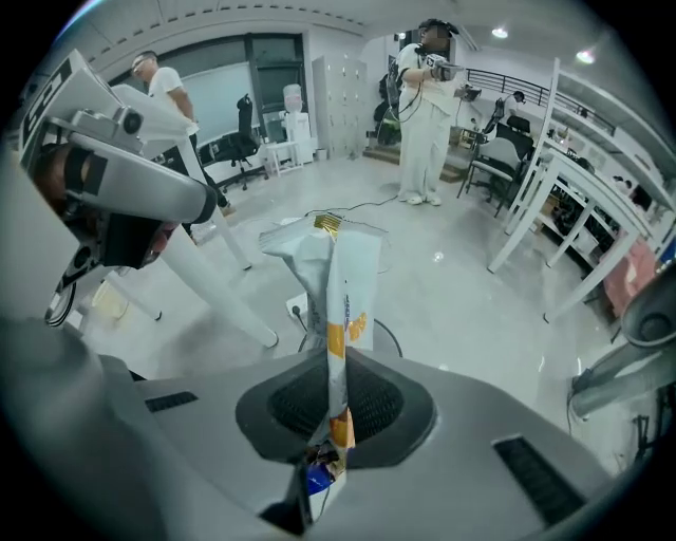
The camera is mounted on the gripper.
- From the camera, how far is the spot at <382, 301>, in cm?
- It's 70.7 centimetres away.
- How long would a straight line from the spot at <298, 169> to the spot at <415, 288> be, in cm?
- 243.8 centimetres or so.
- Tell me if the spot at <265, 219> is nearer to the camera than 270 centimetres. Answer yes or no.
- Yes
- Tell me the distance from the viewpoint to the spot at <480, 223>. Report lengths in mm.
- About 1149 millimetres from the camera.
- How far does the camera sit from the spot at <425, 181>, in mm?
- It's roughly 1183 millimetres from the lens.
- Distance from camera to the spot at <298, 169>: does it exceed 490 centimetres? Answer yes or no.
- No
